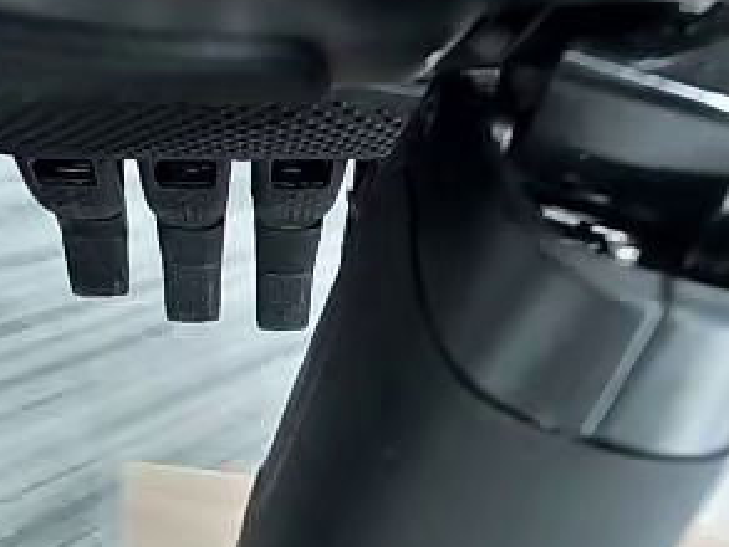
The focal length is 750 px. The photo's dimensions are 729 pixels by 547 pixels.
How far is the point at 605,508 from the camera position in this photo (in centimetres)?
6.5

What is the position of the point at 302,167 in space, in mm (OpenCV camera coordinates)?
(-10, -17, 124)

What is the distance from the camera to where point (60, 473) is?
665 mm

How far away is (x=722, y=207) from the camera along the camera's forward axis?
0.217 ft

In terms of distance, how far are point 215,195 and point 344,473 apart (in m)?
0.086

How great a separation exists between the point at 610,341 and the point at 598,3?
0.024 metres

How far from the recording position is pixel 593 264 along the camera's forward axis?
5.7cm

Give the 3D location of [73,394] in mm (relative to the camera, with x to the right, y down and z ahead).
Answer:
(-275, 115, 683)

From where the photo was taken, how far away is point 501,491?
0.064m

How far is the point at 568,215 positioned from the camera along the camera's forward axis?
6.6cm

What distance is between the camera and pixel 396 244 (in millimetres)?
64

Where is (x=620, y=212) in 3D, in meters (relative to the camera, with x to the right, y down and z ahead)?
(0.021, -0.005, 0.066)

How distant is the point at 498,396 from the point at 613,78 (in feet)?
0.082

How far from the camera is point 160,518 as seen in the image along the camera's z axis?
0.638 m

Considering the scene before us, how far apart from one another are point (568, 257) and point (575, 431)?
1.4 centimetres

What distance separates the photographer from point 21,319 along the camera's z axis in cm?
65.3
